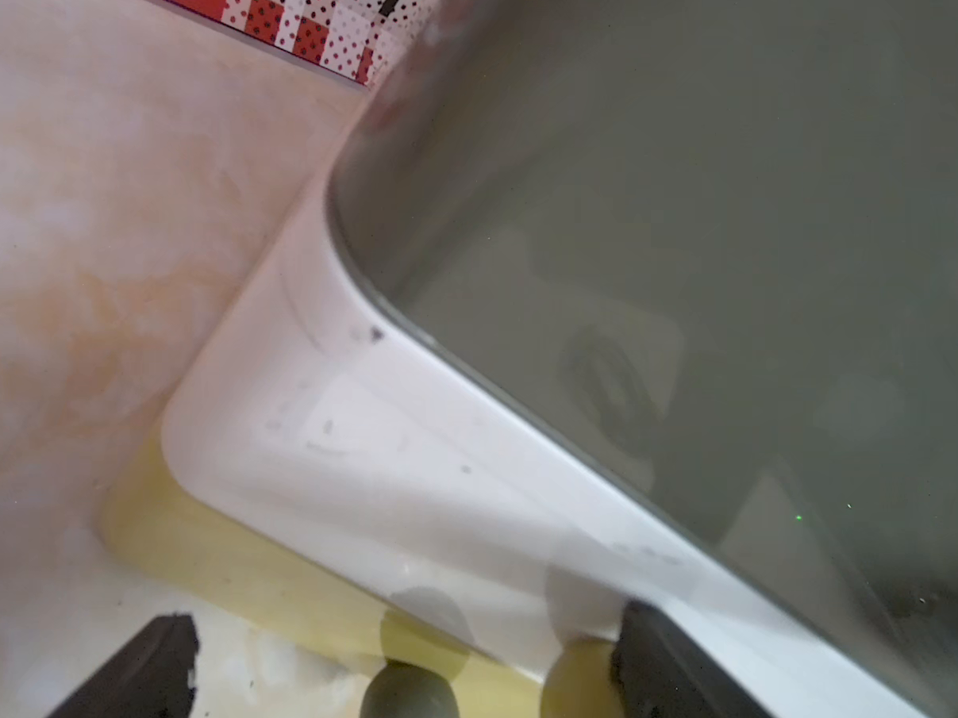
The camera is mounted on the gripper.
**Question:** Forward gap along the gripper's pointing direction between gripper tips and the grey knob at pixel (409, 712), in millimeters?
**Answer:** Around 22 millimeters.

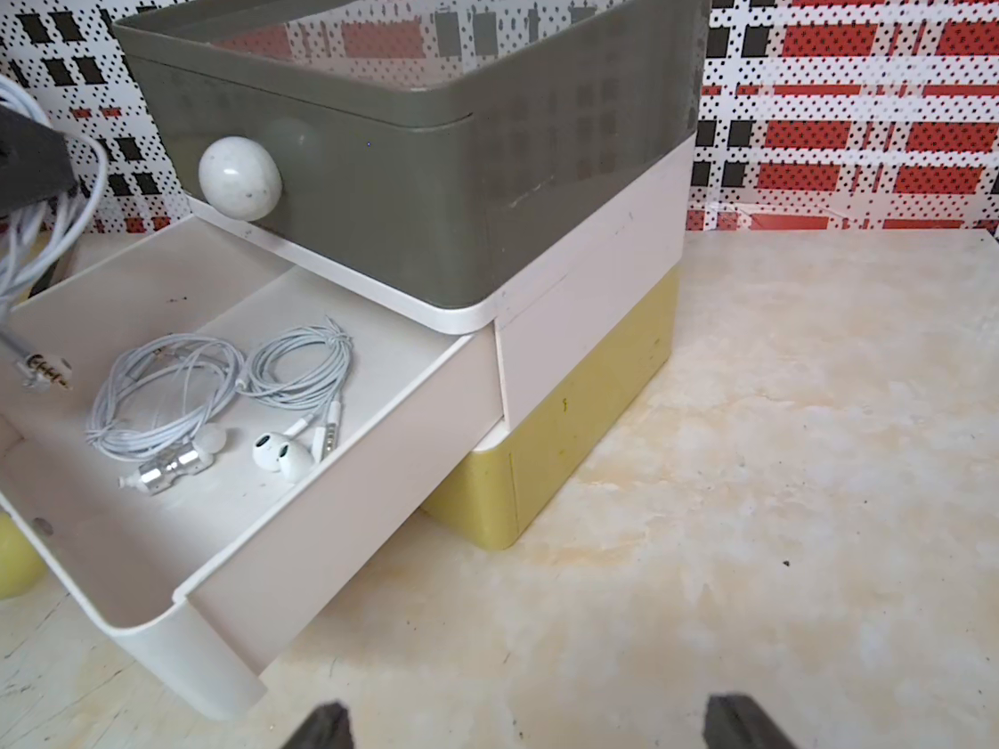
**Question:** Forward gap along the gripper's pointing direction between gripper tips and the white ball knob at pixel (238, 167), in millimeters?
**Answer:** Around 173 millimeters.

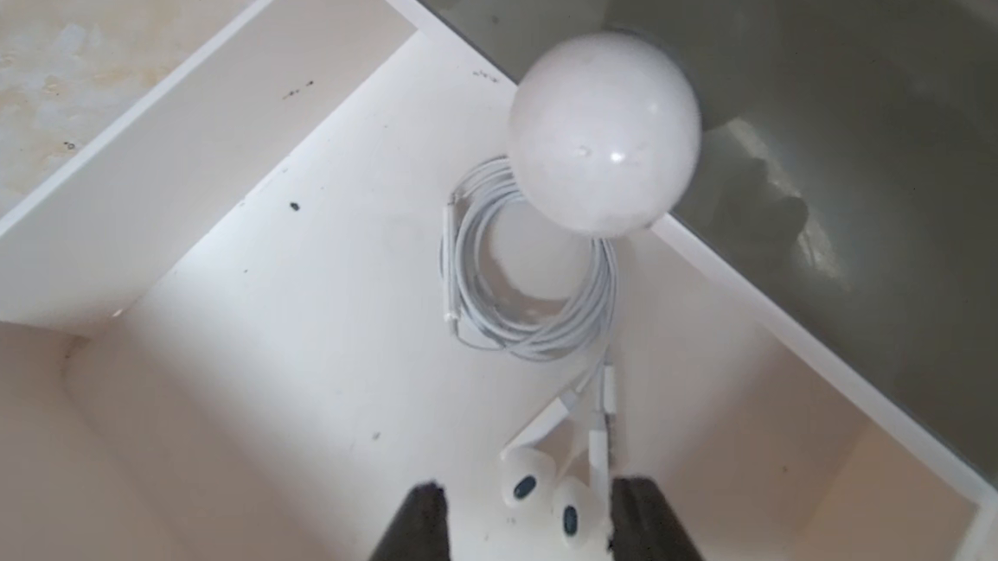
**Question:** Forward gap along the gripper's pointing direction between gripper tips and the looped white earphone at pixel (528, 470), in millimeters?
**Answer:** Around 50 millimeters.

